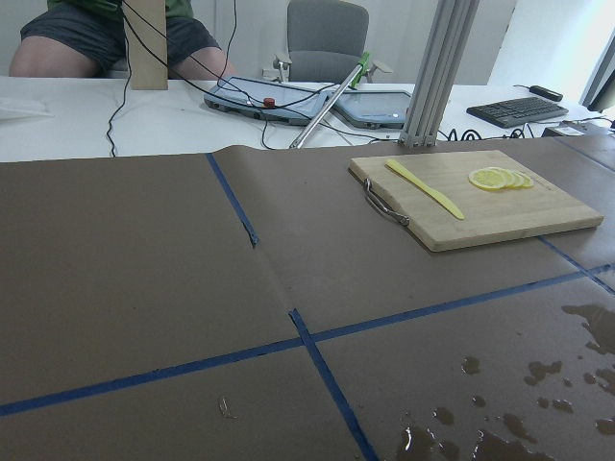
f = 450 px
Of the spot at pixel [79, 69] and the spot at pixel [305, 143], which one is farther from the camera? -> The spot at pixel [79, 69]
From the camera, how far is the spot at pixel [254, 184]? -> 64.1 cm
Let me know whether the spot at pixel [534, 292] is farther from the camera than 100 cm. Write 1 for yes and 0 for no. -> 0
